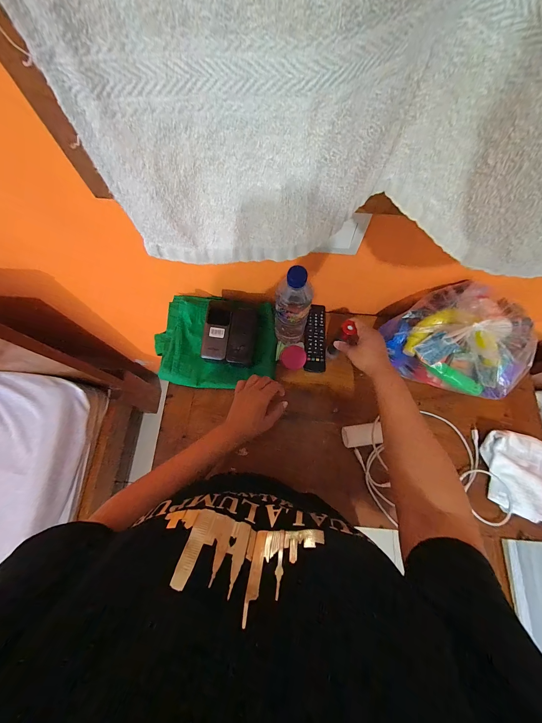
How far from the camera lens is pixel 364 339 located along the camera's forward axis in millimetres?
482

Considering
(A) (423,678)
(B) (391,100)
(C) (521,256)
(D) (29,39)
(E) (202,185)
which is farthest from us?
(A) (423,678)

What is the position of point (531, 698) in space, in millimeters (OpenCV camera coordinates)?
(184, 238, 187)

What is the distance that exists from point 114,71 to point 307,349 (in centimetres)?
49.8

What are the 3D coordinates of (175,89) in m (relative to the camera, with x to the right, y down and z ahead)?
(-0.050, -0.142, 0.138)

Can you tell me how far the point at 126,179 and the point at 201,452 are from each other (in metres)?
0.357

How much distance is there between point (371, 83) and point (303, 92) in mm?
37

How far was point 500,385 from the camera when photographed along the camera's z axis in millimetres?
457

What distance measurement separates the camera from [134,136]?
0.497 feet

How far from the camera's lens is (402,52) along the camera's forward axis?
0.129 metres

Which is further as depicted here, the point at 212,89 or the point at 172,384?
the point at 172,384

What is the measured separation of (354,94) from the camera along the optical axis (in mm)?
135

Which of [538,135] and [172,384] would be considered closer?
[538,135]

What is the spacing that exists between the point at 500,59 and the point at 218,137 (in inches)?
6.38

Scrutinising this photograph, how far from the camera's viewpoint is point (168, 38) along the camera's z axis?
0.123 metres

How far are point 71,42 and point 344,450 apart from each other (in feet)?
1.926

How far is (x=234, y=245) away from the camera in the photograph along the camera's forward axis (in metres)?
0.224

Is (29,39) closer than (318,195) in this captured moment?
Yes

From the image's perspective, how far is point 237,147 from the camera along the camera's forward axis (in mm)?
158

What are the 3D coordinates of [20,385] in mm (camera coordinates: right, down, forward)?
(-768, 72, 809)

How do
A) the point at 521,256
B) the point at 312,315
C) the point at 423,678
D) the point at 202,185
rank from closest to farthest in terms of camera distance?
1. the point at 202,185
2. the point at 521,256
3. the point at 423,678
4. the point at 312,315

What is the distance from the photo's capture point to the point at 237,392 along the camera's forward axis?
1.547 feet

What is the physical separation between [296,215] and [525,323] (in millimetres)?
520
